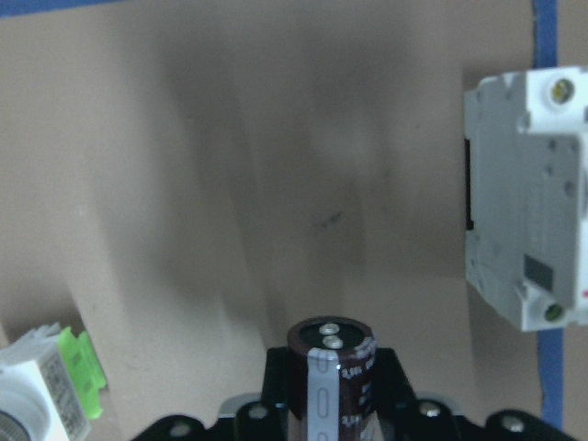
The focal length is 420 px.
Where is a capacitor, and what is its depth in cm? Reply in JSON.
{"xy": [332, 357], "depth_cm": 12.6}
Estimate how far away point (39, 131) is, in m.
0.150
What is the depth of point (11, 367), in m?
0.132
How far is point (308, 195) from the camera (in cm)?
16.0
